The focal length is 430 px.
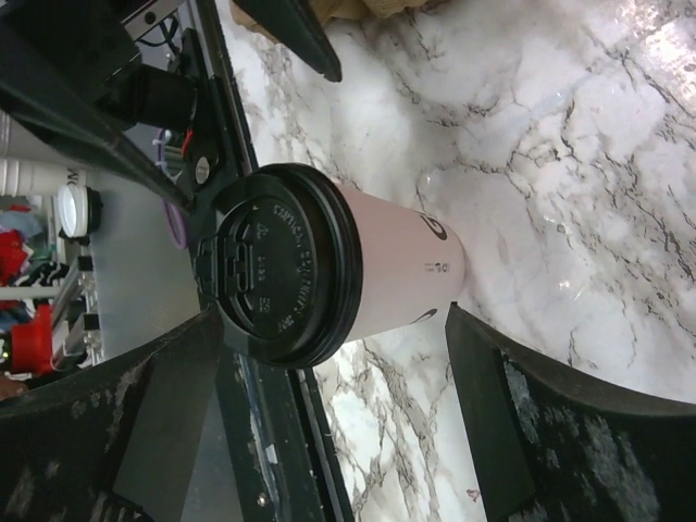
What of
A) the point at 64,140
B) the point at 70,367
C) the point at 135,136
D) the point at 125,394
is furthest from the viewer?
the point at 70,367

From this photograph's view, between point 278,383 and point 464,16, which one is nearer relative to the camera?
point 464,16

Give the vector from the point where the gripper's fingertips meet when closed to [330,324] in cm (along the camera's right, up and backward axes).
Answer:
(-0.2, -0.4, -1.4)

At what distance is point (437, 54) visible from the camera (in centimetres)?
26.4

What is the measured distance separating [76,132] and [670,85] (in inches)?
9.45

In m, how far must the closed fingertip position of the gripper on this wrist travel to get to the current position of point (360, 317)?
0.026

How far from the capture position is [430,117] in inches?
10.53

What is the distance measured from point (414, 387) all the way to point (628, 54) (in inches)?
8.25

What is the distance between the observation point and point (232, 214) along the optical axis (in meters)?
0.187

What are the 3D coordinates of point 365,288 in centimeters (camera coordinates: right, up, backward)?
(0.6, -1.0, -16.9)

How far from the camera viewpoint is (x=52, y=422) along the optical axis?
0.066m

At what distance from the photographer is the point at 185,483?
0.383ft

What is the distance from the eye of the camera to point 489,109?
239mm

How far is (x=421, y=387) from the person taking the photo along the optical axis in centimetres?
26.8

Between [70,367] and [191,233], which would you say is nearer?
[191,233]

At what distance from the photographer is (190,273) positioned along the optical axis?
499mm

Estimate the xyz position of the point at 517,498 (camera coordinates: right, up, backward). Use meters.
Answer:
(0.035, -0.050, -0.090)

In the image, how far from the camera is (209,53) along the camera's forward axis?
0.478 m

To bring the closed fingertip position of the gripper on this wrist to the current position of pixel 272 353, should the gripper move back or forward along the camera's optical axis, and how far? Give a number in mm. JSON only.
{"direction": "forward", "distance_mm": 25}

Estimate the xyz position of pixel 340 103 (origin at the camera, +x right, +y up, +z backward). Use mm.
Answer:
(-8, 122, -326)

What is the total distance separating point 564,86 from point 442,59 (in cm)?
8.1

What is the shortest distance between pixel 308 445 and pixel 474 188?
0.242 m

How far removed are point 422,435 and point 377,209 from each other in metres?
0.156

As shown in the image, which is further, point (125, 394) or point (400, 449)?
point (400, 449)

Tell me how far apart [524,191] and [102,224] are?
76.0 cm

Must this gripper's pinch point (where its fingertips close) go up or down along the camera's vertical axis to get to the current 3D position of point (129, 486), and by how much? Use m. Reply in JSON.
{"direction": "down", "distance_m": 0.027}

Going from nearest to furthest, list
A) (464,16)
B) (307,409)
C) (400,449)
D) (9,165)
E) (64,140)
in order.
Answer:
(64,140) → (464,16) → (400,449) → (307,409) → (9,165)
